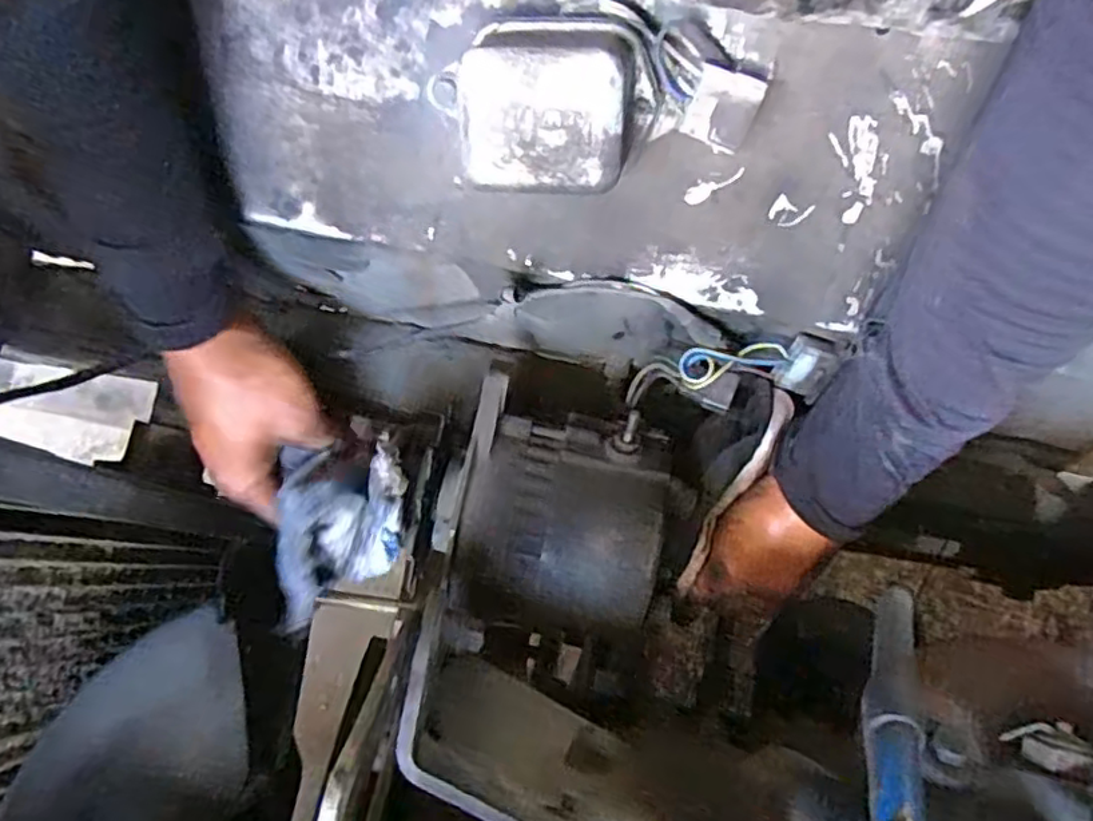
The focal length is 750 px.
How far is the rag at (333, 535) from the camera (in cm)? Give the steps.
Edge pixels: (296, 447), (289, 636)
Actual size: about 10.2 cm
Size in pixels = sqrt((296 - 289)^2 + (636 - 447)^2) = 189 px
Distance = focal length * actual size / size in pixels = 750 * 10.2 / 189 = 40.5 cm
